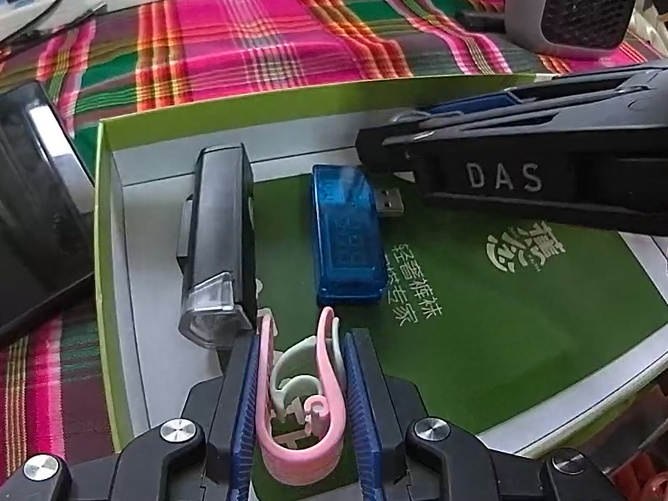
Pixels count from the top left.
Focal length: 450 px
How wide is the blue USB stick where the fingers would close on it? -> 22 mm.
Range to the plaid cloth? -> 298 mm.
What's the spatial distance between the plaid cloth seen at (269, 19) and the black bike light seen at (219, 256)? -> 232 mm.
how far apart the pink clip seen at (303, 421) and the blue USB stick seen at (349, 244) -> 60 mm.
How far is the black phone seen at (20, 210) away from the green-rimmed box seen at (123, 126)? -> 65 mm.
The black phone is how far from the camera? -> 170 mm.
